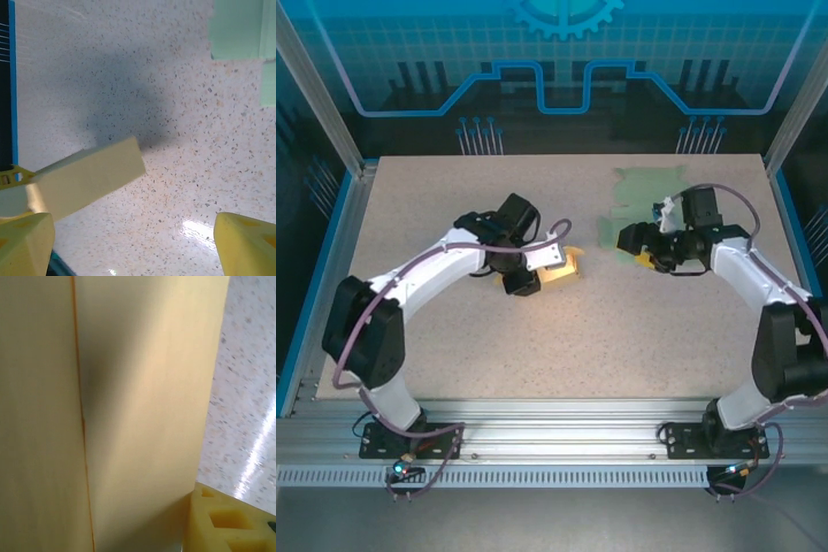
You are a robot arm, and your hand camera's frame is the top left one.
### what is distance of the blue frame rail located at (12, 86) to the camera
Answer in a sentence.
The range from the camera to the blue frame rail located at (12, 86) is 0.710 m.

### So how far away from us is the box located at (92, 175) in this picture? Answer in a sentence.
From the viewpoint of this photo, the box located at (92, 175) is 0.191 m away.

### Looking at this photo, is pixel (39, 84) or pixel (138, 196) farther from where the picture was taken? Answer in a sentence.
Looking at pixel (39, 84) and pixel (138, 196), the one further back is pixel (39, 84).

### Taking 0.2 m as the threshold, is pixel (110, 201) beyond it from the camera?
yes

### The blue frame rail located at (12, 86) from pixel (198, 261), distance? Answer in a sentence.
Going straight from the blue frame rail located at (12, 86) to pixel (198, 261) covers 0.731 m.

